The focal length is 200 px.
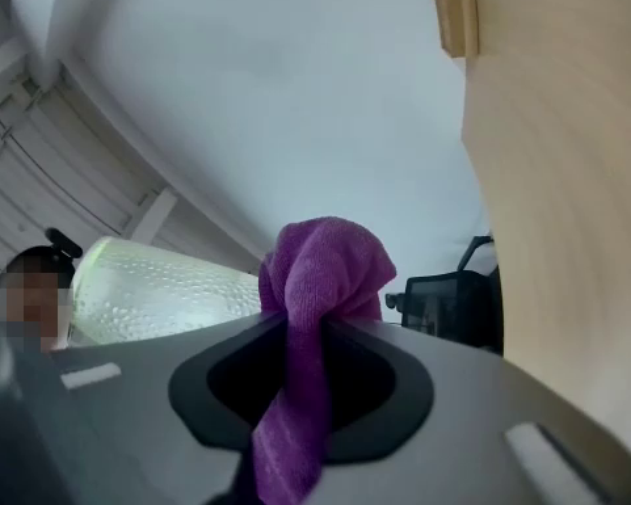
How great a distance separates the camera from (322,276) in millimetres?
103

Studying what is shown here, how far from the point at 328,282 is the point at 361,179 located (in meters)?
0.947

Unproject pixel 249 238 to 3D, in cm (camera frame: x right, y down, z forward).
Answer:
(-63.7, -13.0, 187.3)

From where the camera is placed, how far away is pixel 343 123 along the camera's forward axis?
2.241 ft

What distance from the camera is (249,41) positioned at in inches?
16.66

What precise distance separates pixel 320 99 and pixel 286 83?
14.4 centimetres

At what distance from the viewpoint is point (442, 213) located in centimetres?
101.9

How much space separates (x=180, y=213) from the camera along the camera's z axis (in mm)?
1513

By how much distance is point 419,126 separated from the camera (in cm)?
61.4

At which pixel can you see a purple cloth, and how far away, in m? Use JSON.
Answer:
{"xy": [314, 319], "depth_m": 0.102}

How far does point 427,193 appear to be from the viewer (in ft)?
3.019

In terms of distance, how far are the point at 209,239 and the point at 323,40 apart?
192.9cm

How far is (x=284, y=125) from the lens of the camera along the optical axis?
2.417 feet

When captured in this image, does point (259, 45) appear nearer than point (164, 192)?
Yes

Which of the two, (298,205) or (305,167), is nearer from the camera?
(305,167)

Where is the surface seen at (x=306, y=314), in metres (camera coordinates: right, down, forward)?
(-0.005, 0.031, 0.101)

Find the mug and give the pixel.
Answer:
(160, 290)

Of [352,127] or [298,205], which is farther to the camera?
[298,205]

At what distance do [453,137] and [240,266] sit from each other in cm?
235.2
